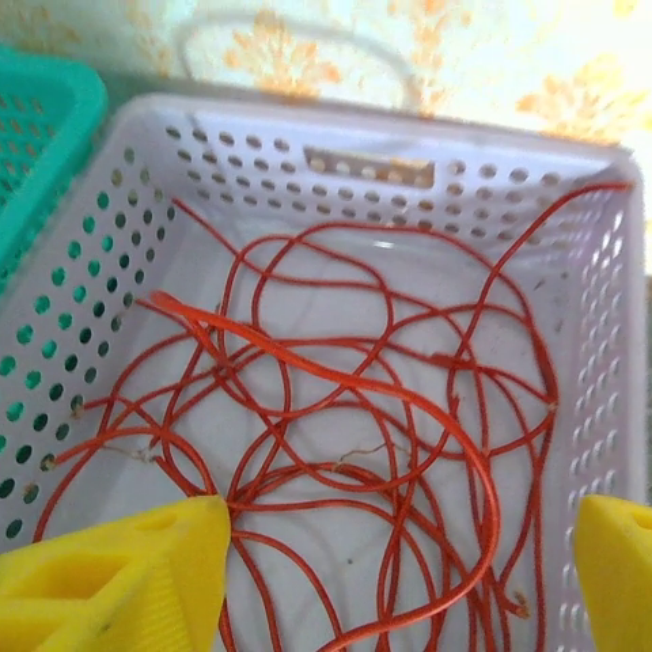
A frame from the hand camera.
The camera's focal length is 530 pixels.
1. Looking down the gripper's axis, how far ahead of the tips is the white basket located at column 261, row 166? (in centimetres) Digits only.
22.5
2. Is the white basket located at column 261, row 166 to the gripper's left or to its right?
left
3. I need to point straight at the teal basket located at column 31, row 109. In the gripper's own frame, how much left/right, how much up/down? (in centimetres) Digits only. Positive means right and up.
-18.3, 5.3
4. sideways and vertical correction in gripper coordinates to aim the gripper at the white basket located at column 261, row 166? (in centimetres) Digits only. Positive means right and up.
-7.6, 2.3
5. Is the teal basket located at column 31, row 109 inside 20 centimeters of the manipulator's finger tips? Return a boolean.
False
